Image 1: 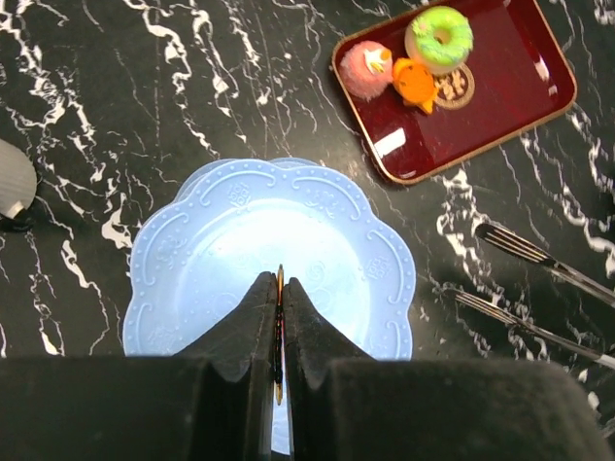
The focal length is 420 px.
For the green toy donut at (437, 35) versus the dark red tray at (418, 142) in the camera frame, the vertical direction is up.
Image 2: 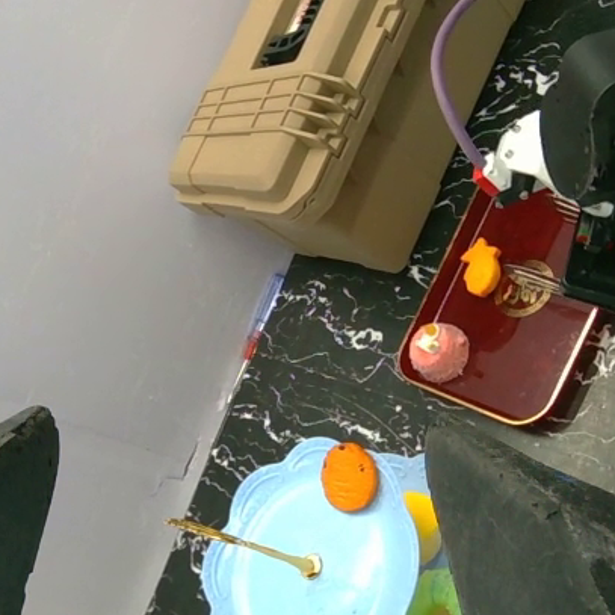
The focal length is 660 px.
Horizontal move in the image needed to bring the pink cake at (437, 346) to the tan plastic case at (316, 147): left.
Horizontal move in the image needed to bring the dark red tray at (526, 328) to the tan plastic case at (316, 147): left.
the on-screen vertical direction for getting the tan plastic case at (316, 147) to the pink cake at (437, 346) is down
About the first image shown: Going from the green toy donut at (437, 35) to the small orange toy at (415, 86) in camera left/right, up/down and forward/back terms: 2.5 cm to the left, 5.5 cm down and 0.4 cm back.
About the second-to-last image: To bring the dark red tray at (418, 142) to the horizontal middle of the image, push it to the left.
